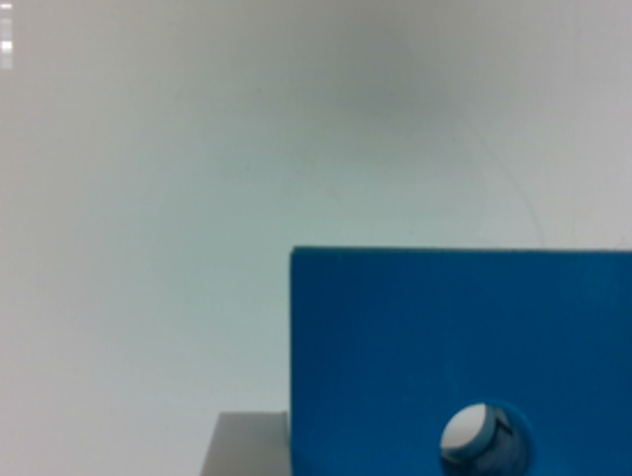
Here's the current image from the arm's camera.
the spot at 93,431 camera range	25.6cm
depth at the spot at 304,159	25.7cm
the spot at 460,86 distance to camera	25.8cm
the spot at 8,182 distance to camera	25.2cm
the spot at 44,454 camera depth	25.6cm
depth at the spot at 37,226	25.3cm
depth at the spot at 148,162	25.4cm
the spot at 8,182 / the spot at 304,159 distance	10.7cm
